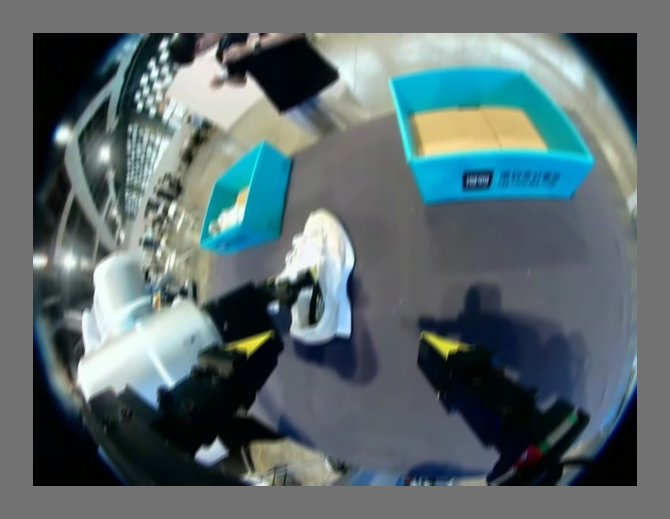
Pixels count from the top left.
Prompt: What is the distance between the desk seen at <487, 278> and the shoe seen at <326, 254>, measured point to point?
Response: They're about 30.6 centimeters apart.

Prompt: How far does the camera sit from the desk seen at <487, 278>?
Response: Estimated at 29.0 centimeters.

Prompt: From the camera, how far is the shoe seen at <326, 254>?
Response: Around 38.0 centimeters.

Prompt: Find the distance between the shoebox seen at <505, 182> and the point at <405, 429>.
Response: I get 51.4 centimeters.

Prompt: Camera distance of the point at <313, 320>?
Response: About 39.4 centimeters.

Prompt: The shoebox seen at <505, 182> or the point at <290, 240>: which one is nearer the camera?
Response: The shoebox seen at <505, 182> is closer.

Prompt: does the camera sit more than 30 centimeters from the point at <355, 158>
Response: yes

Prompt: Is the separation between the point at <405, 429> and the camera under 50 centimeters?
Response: yes

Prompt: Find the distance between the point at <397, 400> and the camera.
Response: Close to 32.3 centimeters.

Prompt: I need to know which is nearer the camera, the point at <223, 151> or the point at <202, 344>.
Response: The point at <202, 344> sits closer.

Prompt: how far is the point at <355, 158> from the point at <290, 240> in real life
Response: I get 29.1 centimeters.

